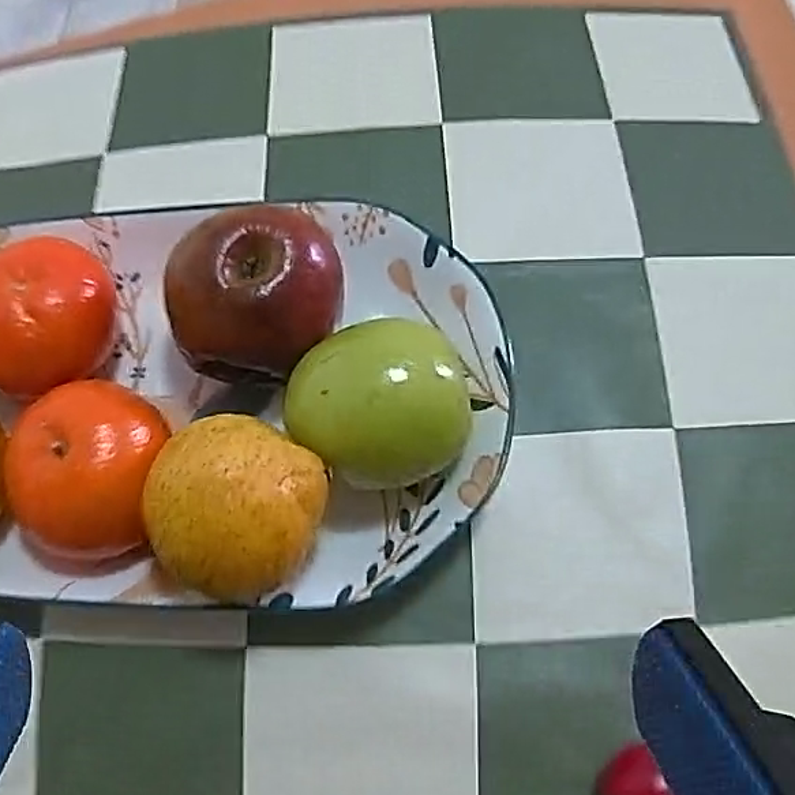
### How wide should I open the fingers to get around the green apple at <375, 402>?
Somewhere near 0.060 metres.

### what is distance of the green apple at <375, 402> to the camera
Approximately 0.253 metres.

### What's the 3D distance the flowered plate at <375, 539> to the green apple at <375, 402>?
approx 0.054 metres

